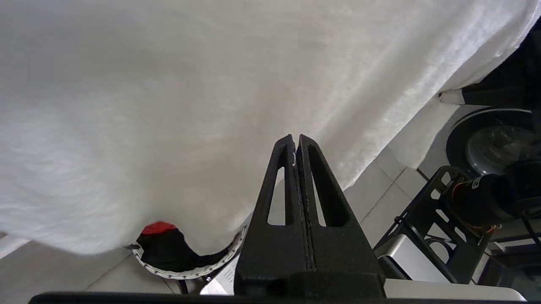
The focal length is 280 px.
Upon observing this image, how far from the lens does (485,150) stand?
4.123ft

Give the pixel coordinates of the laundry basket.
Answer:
(185, 272)

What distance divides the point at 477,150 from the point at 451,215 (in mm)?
977

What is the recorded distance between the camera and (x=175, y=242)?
2.692ft

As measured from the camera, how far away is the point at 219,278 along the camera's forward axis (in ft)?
2.877

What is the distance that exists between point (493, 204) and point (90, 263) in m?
1.195

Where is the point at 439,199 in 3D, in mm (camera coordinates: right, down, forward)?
(314, 81, 511)

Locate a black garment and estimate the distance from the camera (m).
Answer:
(165, 253), 0.807 m

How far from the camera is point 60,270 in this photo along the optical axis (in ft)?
3.165

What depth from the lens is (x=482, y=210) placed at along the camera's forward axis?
459 millimetres

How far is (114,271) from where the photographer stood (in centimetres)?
100.6

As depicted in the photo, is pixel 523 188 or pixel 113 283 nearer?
pixel 523 188

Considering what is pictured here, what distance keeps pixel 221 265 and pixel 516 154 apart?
1359mm

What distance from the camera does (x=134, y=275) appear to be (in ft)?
3.338

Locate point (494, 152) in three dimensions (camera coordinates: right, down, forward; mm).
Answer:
(1026, -17, 1262)

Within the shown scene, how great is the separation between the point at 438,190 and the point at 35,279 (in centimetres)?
124.6

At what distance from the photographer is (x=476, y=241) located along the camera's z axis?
19.56 inches
